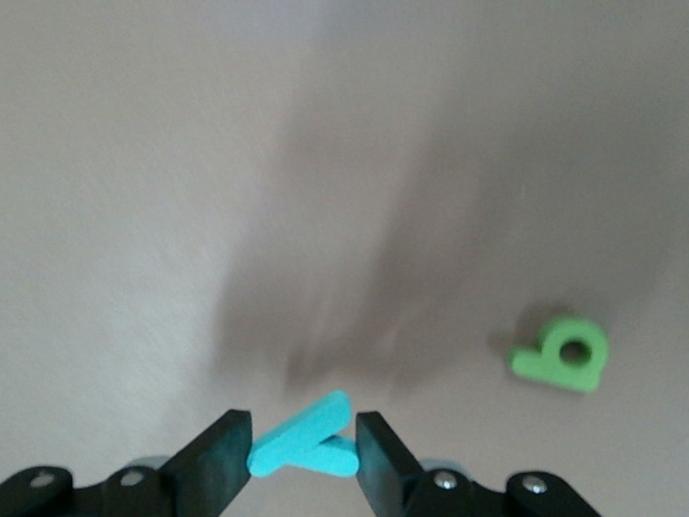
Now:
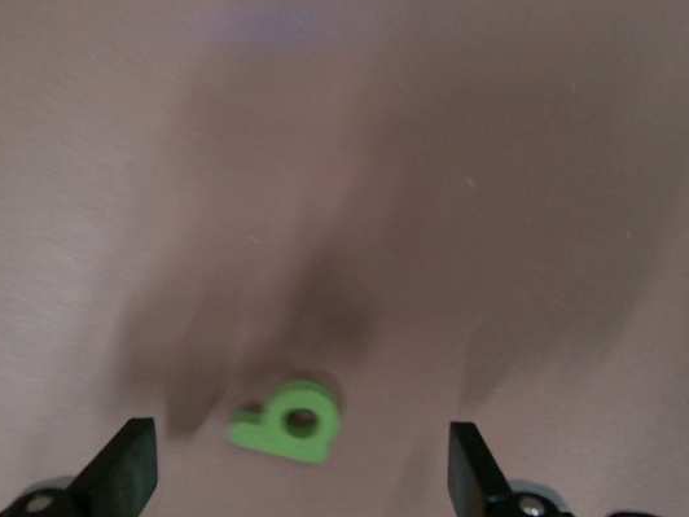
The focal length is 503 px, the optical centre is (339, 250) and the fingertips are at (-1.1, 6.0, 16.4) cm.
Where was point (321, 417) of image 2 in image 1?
[592, 346]
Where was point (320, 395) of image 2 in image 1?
[588, 325]
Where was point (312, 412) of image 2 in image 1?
[581, 343]
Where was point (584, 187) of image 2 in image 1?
out of view
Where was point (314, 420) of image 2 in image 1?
[583, 350]
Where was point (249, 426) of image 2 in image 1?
[529, 357]
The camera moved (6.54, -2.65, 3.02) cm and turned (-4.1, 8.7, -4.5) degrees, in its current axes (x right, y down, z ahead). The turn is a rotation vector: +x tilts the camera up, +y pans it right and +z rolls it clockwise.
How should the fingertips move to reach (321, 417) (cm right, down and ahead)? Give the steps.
Same point in image 1: (592, 346)
Lens distortion: small
Without the rotation = (592, 346) rotated by (4.1, -8.7, 4.5) degrees = (494, 320)
Parallax in x = 494 − 321 = 173 px
Pixels from centre = 494 − 339 = 155 px
Depth = (focal length × move right − pixels from centre × move ahead) / parallax = (503 × 6.54 − 155 × 3.02) / 173 = (3289.62 − 468.1) / 173 = 2821.52 / 173 = 16.3 cm
Right of the camera = (x − centre x) × depth / focal length = (321 − 339) × 16.3 / 503 = -0.6 cm
Down from the camera = (y − centre y) × depth / focal length = (417 − 250) × 16.3 / 503 = 5.4 cm
From the fingertips = (right, down, depth) − fingertips = (-0.6, 5.4, 16.3) − (-1.1, 6.0, 16.4) = (0.5, -0.6, -0.1) cm
Between the fingers? yes
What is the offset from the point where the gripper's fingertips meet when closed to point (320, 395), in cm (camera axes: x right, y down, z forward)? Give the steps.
Same point in image 1: (588, 325)
Lens distortion: small
Without the rotation = (588, 325) rotated by (4.1, -8.7, 4.5) degrees = (493, 300)
Parallax in x = 493 − 320 = 173 px
Pixels from centre = 493 − 339 = 154 px
Depth = (focal length × move right − pixels from centre × move ahead) / parallax = (503 × 6.54 − 154 × 3.02) / 173 = (3289.62 − 465.08) / 173 = 2824.54 / 173 = 16.3 cm
Right of the camera = (x − centre x) × depth / focal length = (320 − 339) × 16.3 / 503 = -0.6 cm
Down from the camera = (y − centre y) × depth / focal length = (395 − 250) × 16.3 / 503 = 4.7 cm
From the fingertips = (right, down, depth) − fingertips = (-0.6, 4.7, 16.3) − (-1.1, 6.0, 16.4) = (0.5, -1.3, -0.1) cm
Between the fingers? maybe
